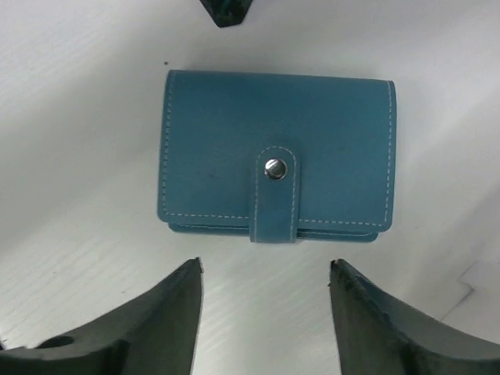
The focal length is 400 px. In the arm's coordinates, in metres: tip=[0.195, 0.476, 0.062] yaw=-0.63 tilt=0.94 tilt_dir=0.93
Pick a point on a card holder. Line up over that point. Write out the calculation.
Card holder: pixel (278, 142)
Spot straight below the gripper: (265, 261)
Offset right in the image: about 0.005 m
Offset up in the image: about 0.053 m
Image right, in the arm's axes = (cos(yaw), sin(yaw)) = (cos(-0.63), sin(-0.63)) = (0.808, -0.589)
Image up, in the arm's axes = (-sin(yaw), cos(yaw)) = (0.589, 0.808)
Move = offset right * image right + offset up * image up = 0.005 * (0.808, -0.589) + 0.053 * (0.589, 0.808) = (0.035, 0.040) m
Goal = tip + move = (0.195, 0.476) + (0.035, 0.040) = (0.230, 0.516) m
Length of the move = sqrt(0.035^2 + 0.040^2) = 0.053 m
Already lined up (within 0.02 m)? 0.053 >= 0.02, so no
